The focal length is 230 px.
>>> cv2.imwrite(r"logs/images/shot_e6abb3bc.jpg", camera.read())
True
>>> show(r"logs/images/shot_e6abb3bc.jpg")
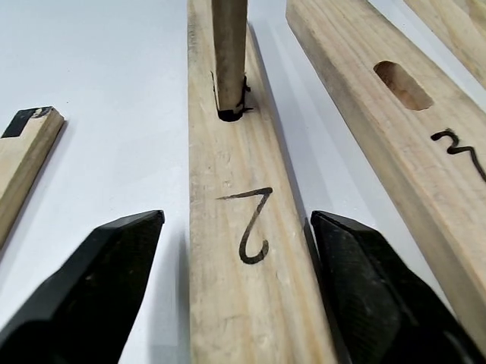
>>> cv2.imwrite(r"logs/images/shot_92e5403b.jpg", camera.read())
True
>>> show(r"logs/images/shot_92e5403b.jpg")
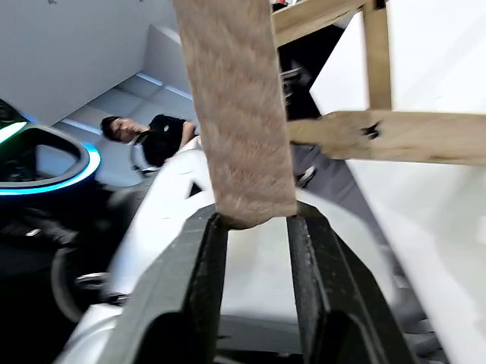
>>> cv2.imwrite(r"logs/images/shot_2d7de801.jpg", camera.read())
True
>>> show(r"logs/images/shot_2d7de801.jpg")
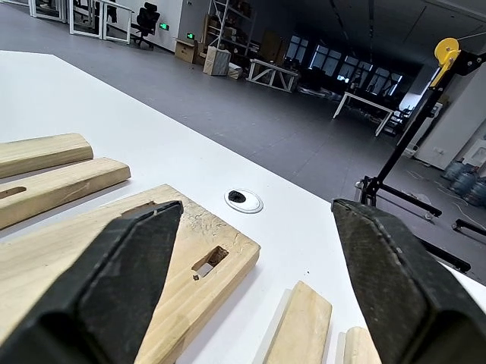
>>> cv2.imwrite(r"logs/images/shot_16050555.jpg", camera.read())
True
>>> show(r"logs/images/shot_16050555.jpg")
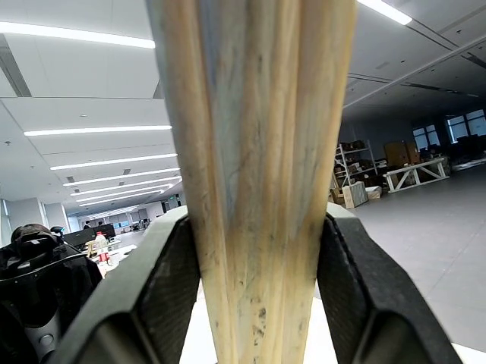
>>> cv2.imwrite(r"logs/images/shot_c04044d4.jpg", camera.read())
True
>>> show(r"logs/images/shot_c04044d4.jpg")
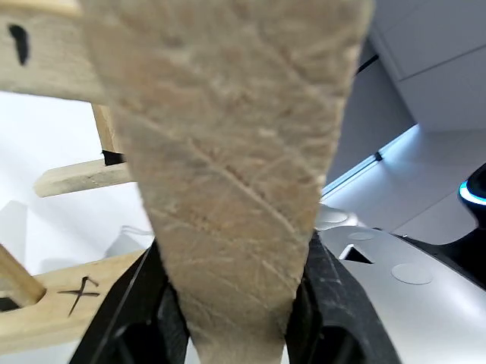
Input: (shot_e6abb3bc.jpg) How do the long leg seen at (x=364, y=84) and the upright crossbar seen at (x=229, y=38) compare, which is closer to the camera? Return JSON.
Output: {"result": "upright crossbar"}
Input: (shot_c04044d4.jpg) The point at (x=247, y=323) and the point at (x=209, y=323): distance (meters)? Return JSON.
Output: {"result_m": 0.011}
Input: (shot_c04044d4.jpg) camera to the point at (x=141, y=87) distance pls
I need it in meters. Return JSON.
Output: {"result_m": 0.037}
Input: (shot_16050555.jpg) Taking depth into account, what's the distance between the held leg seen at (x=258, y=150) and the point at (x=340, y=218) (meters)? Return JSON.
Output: {"result_m": 0.035}
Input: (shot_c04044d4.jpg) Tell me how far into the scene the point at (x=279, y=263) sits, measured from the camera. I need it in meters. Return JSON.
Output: {"result_m": 0.054}
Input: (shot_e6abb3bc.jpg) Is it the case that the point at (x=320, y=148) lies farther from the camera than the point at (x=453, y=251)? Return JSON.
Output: {"result": true}
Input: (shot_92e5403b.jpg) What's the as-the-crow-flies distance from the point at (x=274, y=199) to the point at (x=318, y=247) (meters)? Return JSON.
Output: {"result_m": 0.022}
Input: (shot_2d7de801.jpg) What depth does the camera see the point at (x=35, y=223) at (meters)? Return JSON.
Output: {"result_m": 0.211}
